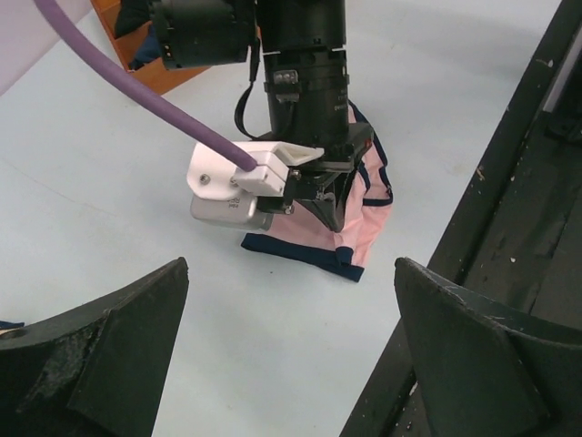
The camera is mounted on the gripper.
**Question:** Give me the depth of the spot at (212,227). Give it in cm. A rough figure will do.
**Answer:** 41 centimetres.

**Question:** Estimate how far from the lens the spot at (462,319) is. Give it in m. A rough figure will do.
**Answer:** 0.09 metres.

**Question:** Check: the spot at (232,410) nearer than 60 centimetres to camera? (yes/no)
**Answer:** Yes.

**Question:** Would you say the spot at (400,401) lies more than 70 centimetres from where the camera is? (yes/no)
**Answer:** No.

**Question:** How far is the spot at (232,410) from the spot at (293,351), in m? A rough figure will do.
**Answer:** 0.08 metres.

